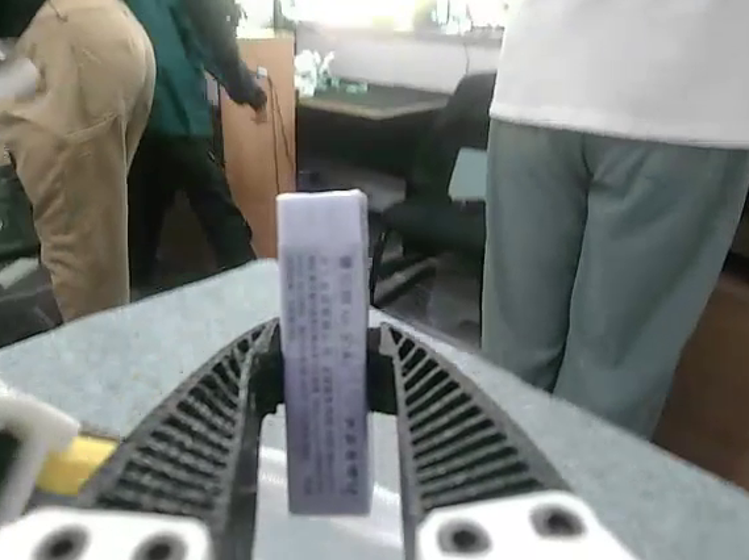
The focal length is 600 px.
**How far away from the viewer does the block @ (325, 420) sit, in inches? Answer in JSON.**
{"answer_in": 4.8}

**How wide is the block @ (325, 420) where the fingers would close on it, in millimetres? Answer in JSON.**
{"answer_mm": 17}

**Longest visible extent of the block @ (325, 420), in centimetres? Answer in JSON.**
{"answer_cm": 6.6}

